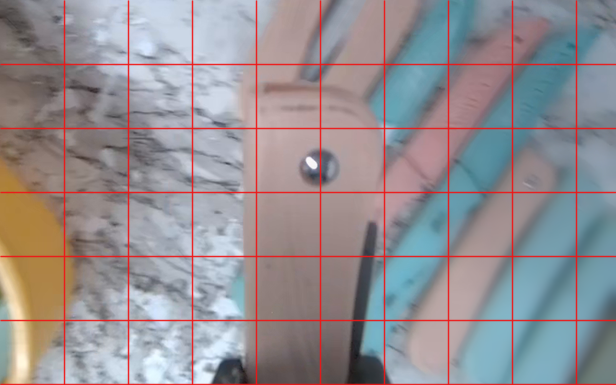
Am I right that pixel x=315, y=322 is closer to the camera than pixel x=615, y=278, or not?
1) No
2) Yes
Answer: 2
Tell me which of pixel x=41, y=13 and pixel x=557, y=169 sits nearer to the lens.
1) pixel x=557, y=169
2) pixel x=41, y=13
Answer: 2
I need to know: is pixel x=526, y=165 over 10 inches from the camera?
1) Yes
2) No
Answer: 2
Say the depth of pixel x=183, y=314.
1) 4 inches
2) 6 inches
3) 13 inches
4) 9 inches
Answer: 4
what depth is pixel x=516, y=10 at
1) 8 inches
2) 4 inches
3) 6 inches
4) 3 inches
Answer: 1
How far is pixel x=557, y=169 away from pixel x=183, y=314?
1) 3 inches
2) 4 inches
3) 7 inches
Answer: 3
